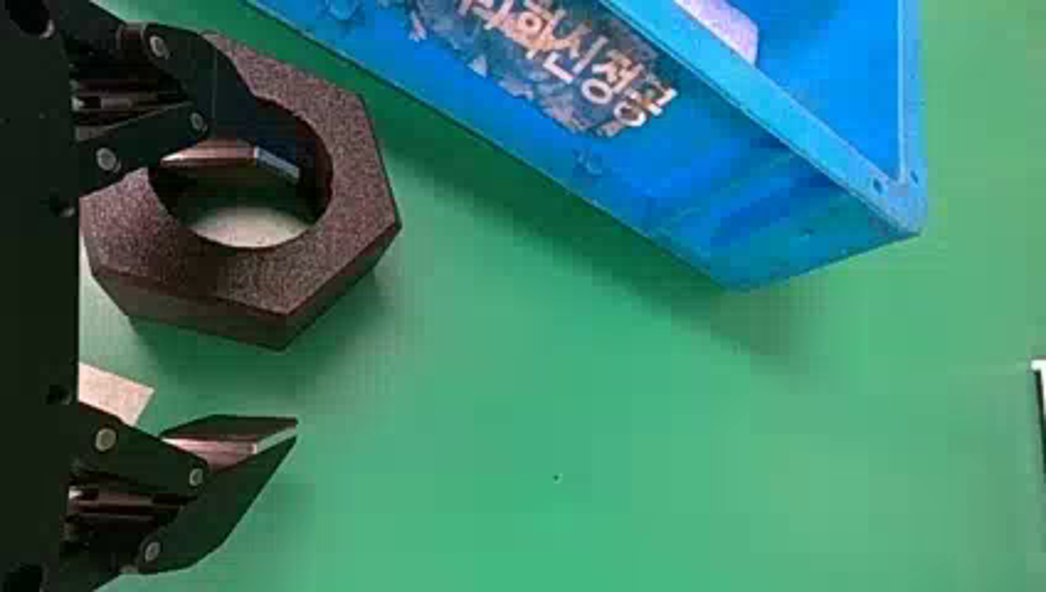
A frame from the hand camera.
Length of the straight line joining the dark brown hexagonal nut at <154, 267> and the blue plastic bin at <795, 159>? 22.9 cm
